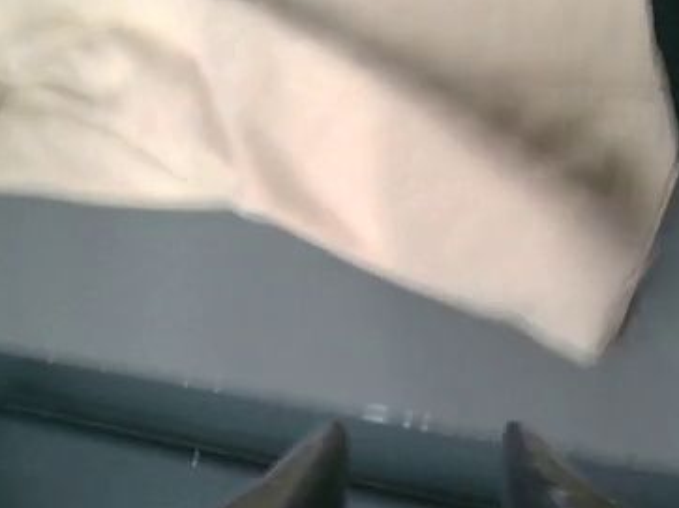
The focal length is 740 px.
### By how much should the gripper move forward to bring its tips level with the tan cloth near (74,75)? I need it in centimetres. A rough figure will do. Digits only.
24

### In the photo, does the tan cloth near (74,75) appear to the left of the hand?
Yes.

